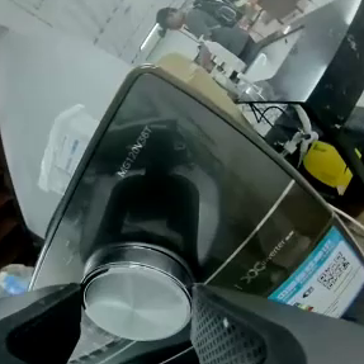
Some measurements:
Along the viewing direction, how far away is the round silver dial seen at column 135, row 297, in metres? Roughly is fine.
0.08 m
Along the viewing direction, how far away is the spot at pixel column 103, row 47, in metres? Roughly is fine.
3.31 m
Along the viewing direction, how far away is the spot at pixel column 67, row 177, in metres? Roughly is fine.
0.27 m
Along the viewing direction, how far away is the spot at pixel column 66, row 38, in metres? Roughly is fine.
1.44 m
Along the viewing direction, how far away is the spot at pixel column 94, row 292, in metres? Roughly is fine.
0.08 m
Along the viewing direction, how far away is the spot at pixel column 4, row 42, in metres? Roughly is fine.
0.98 m
